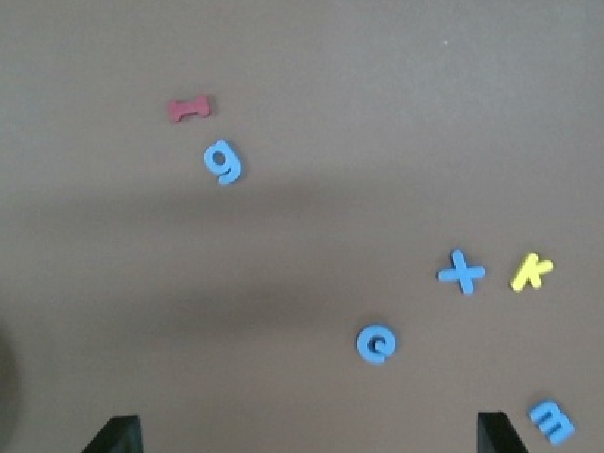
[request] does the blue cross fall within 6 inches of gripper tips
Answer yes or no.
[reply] No
